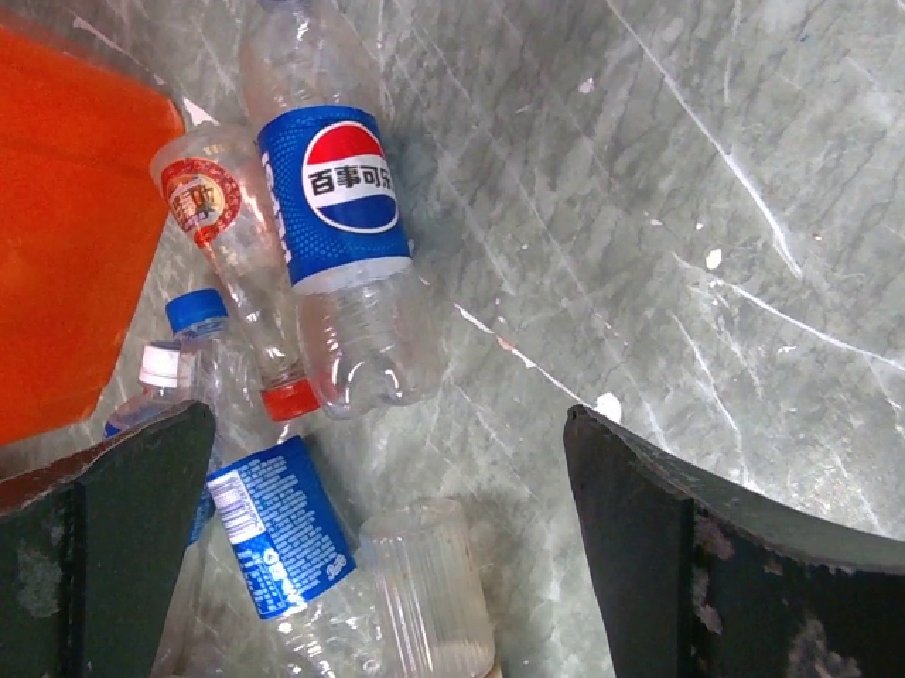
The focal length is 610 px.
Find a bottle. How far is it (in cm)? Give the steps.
Pixel: (310, 71)
Edges: (277, 215), (393, 189)
Size in pixels = √((393 − 277)² + (215 − 189)²) = 119 px
Real size ≈ 5.5 cm
Distance = focal length × real size ÷ size in pixels = 610 × 5.5 ÷ 119 = 28.2 cm
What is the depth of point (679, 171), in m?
0.260
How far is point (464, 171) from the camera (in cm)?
29.9
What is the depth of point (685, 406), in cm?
26.7
